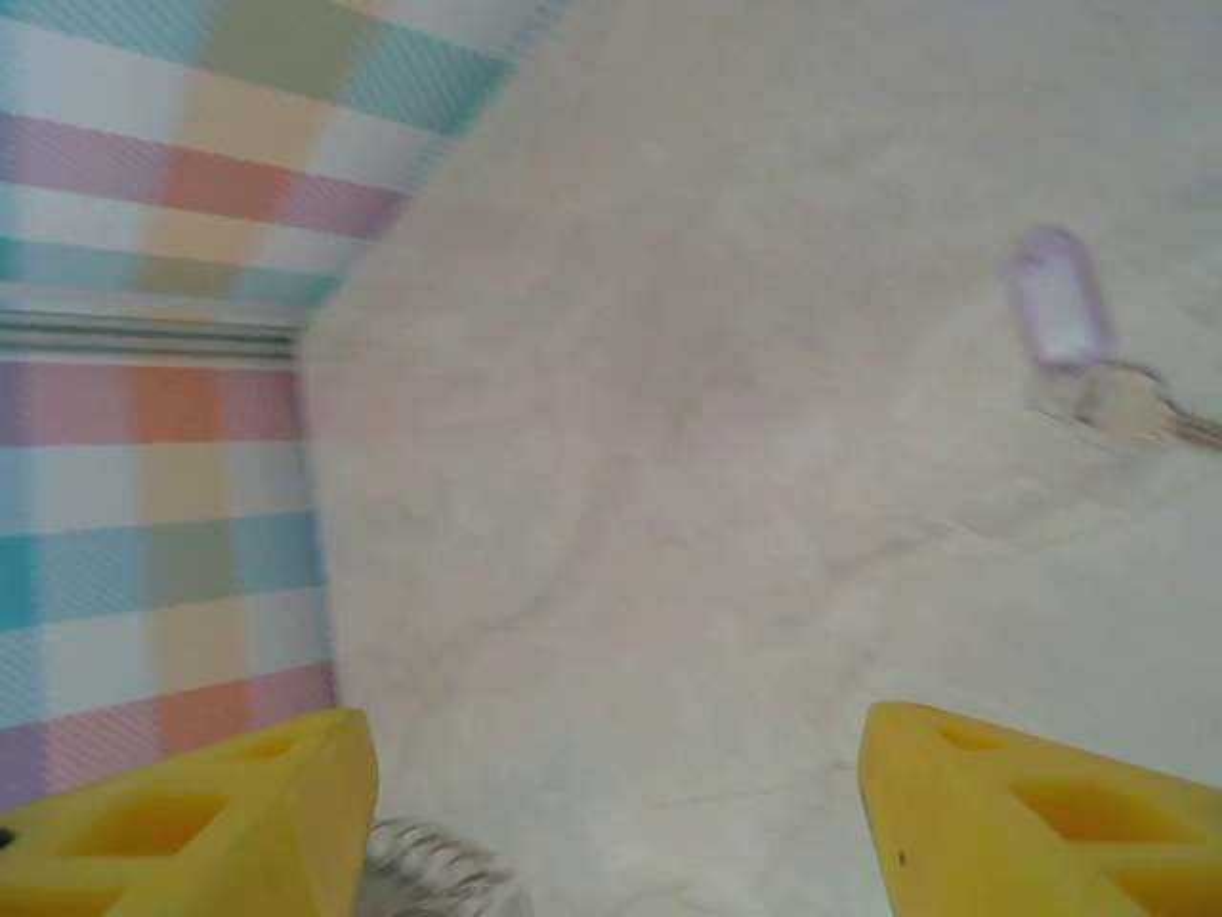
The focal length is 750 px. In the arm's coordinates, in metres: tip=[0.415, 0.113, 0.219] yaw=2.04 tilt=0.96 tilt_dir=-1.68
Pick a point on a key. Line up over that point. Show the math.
Key: pixel (1054, 304)
Where the gripper would land: (1136, 572)
Gap right in the picture ~ -0.020 m
Gap up in the picture ~ 0.084 m
Picture right, in the arm's axes = (cos(yaw), sin(yaw)) = (cos(2.04), sin(2.04)) = (-0.452, 0.892)
Picture up, in the arm's axes = (-sin(yaw), cos(yaw)) = (-0.892, -0.452)
Move = gap right * picture right + gap up * picture up = -0.020 * (-0.452, 0.892) + 0.084 * (-0.892, -0.452) = (-0.066, -0.056) m
Target = tip + move = (0.415, 0.113) + (-0.066, -0.056) = (0.349, 0.057) m
Length of the move = sqrt((-0.066)**2 + (-0.056)**2) = 0.087 m
Lined up already (within 0.02 m)? 0.087 >= 0.02, so no
